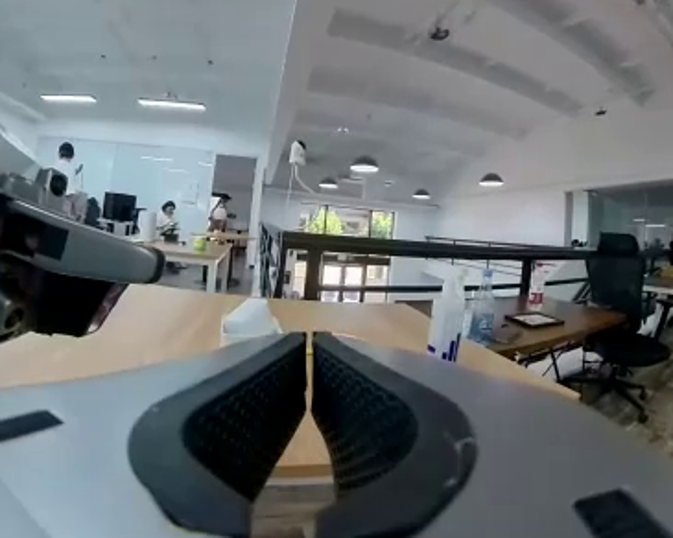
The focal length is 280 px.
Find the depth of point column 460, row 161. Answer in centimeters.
645 centimeters.
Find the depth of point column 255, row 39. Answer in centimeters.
305 centimeters.
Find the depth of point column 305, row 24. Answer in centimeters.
114 centimeters.
